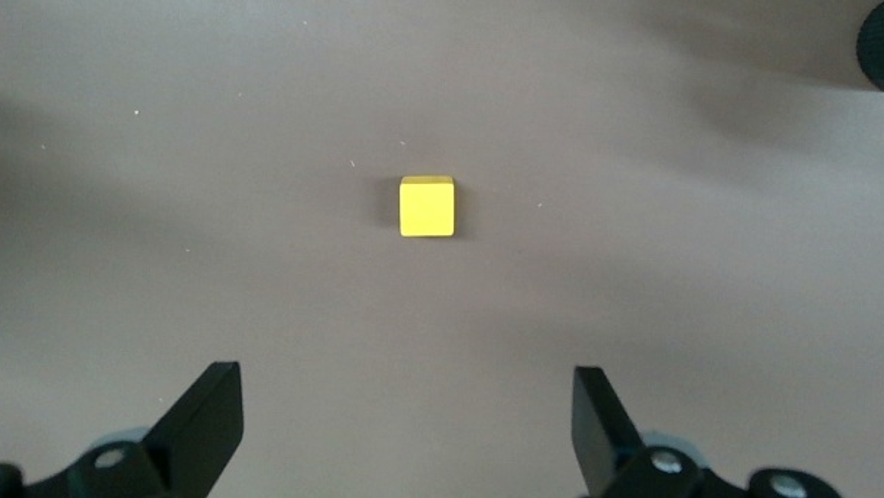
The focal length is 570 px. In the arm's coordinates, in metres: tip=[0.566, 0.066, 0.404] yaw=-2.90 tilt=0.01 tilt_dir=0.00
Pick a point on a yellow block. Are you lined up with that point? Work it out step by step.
Yellow block: pixel (428, 205)
Spot straight below the gripper: (437, 195)
Gap right in the image ≈ -0.009 m
Gap up in the image ≈ -0.009 m
Image right, in the arm's axes = (cos(yaw), sin(yaw)) = (cos(-2.90), sin(-2.90)) = (-0.971, -0.239)
Image up, in the arm's axes = (-sin(yaw), cos(yaw)) = (0.239, -0.971)
Move = gap right * image right + gap up * image up = -0.009 * (-0.971, -0.239) + (-0.009) * (0.239, -0.971) = (0.007, 0.011) m
Target = tip + move = (0.566, 0.066) + (0.007, 0.011) = (0.573, 0.077) m
Distance to move = sqrt(0.007^2 + 0.011^2) = 0.013 m
Lined up (within 0.02 m)? 0.013 < 0.02, so yes
